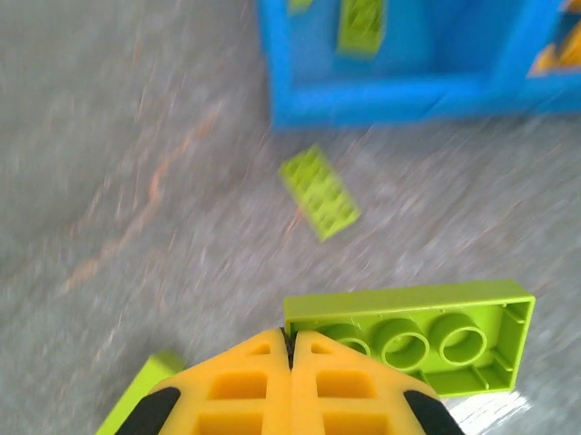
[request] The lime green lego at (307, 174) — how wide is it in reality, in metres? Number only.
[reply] 0.036
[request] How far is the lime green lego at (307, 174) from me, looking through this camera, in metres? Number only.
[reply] 0.270
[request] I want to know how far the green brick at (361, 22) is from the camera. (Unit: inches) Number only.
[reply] 10.8
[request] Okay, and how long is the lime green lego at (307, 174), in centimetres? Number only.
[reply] 6.5
